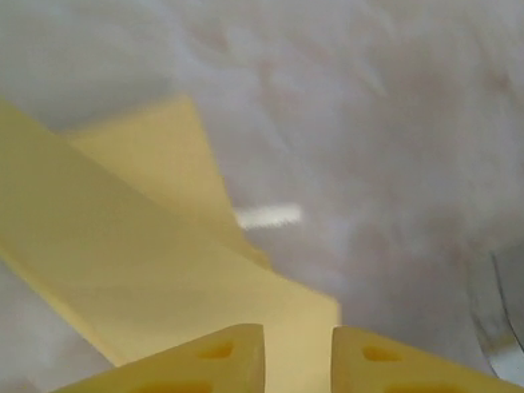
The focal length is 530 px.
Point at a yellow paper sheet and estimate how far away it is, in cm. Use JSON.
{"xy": [139, 280], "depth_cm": 14.5}
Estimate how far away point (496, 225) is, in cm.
24.3
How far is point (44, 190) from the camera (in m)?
0.133
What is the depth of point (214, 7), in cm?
17.3
